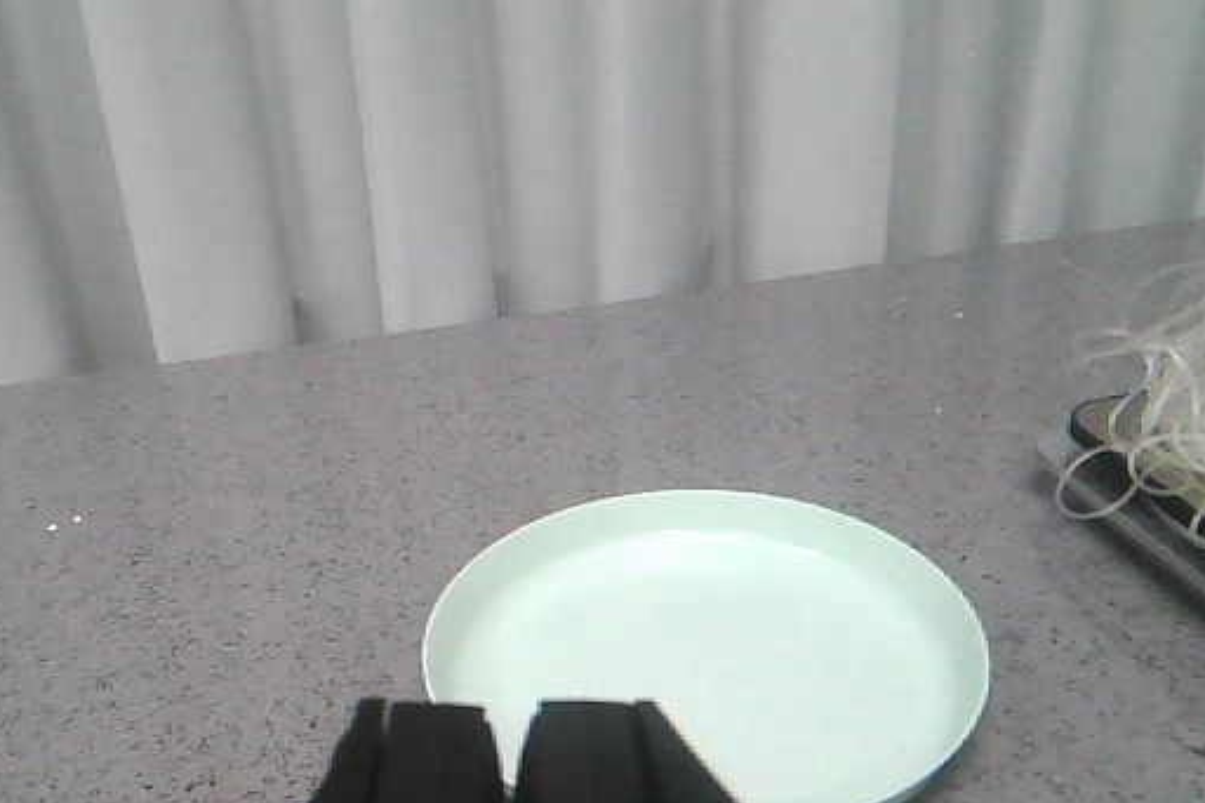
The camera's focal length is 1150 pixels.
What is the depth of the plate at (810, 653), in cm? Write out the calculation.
True size ≈ 18.4 cm
Opposite edges: (440, 596), (978, 713)
Size in pixels = √((978 - 440)² + (713 - 596)²) = 551 px
Depth = focal length · true size / size in pixels = 1150 · 18.4 / 551 = 38.4 cm
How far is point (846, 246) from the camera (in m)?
0.74
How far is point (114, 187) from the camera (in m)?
0.68
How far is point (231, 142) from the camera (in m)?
0.66
